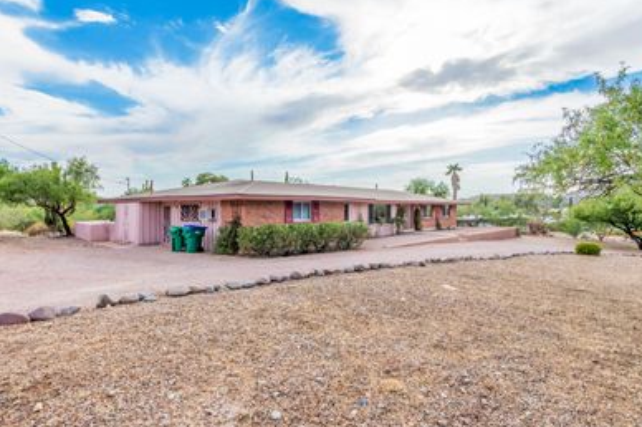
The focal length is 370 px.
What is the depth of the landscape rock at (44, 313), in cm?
506.2
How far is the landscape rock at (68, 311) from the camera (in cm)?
528.1
